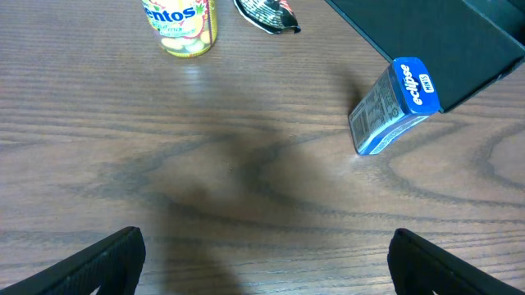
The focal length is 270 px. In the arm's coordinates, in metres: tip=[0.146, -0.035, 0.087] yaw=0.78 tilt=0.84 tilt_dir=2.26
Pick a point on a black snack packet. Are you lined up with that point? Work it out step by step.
Black snack packet: pixel (268, 13)
Spot straight below the gripper: (246, 247)
Gap right in the image ≈ 0.013 m
Gap up in the image ≈ 0.209 m
Image right, in the arm's axes = (cos(yaw), sin(yaw)) = (cos(0.78), sin(0.78)) = (0.711, 0.703)
Image up, in the arm's axes = (-sin(yaw), cos(yaw)) = (-0.703, 0.711)
Move = gap right × image right + gap up × image up = 0.013 × (0.711, 0.703) + 0.209 × (-0.703, 0.711) = (-0.138, 0.158) m
Goal = tip + move = (0.146, -0.035) + (-0.138, 0.158) = (0.008, 0.123) m
Distance to move = √((-0.138)² + 0.158²) = 0.210 m
Lined up (within 0.02 m)? 0.210 ≥ 0.02, so no
